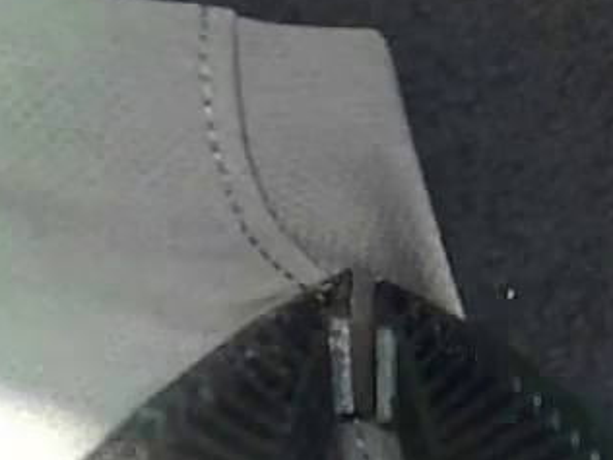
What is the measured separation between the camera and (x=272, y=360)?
0.389ft

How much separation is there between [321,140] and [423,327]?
33mm

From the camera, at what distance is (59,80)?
13.4 cm

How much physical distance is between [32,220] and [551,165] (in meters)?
0.079

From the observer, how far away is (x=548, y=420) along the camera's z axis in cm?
10.2

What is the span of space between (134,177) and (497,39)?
5.9 centimetres

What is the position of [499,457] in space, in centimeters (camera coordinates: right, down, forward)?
(2.1, 2.5, 9.8)

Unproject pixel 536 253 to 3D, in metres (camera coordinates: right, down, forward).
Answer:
(0.036, 0.004, 0.137)

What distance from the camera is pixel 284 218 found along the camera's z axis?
13.8cm

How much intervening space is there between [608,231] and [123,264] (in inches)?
2.95

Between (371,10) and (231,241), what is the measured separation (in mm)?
41

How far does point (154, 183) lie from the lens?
0.137 m

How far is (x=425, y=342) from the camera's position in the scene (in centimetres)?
12.0

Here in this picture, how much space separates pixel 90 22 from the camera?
0.133 m

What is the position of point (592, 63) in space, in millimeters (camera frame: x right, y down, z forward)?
(43, -25, 129)

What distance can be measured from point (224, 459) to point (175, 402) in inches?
0.44

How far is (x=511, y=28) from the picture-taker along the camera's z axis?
0.421 feet

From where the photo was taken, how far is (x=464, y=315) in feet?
0.458
